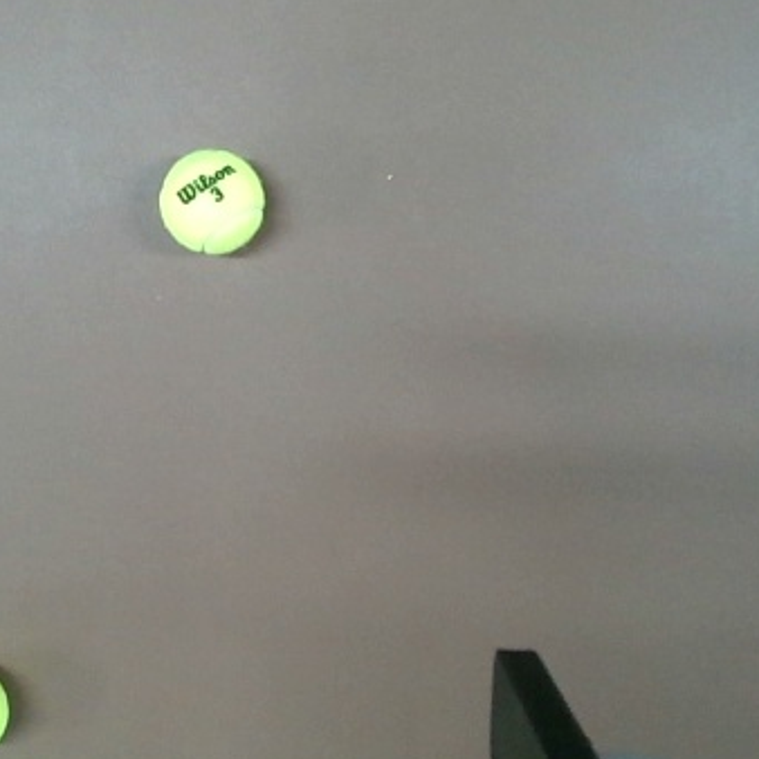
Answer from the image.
from the fingertips, is the yellow tennis ball near column 209, row 203 under 60 centimeters away
[A] No
[B] Yes
[B]
